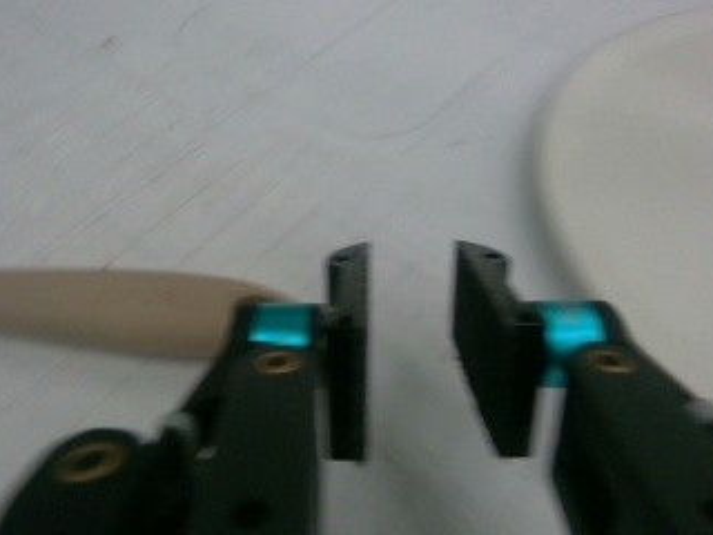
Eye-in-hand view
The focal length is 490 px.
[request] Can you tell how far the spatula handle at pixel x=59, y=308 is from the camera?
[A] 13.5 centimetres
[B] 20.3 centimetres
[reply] A
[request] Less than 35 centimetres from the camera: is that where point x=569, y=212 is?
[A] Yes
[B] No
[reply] A
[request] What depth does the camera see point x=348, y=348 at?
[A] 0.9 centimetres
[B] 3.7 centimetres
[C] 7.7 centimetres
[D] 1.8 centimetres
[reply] C
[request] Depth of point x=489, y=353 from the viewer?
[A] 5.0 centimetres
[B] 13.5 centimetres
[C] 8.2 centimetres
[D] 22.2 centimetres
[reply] C
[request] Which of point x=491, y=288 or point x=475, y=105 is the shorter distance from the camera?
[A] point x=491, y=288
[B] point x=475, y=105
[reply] A
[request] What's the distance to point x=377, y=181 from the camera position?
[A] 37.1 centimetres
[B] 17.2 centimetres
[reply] B
